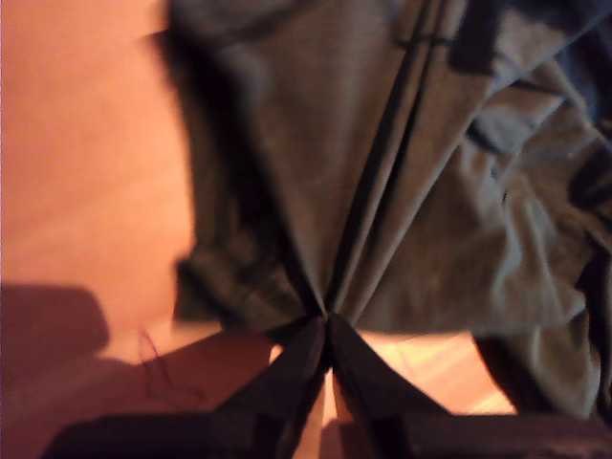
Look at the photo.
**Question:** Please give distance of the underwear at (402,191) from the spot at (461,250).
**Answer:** About 39 mm, straight-line.

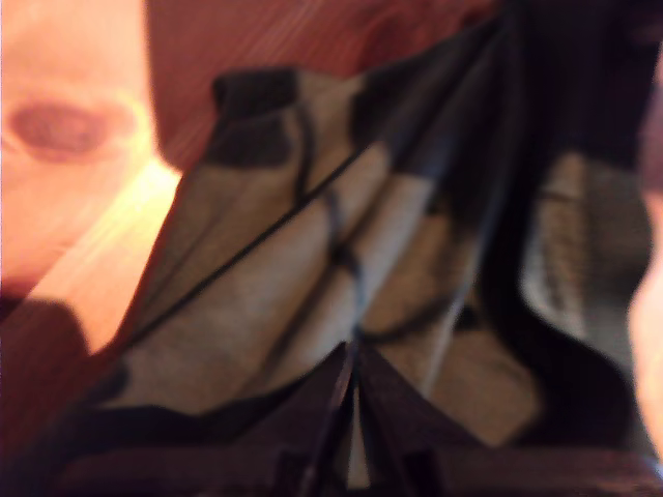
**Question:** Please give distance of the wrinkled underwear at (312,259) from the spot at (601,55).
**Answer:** About 124 mm, straight-line.

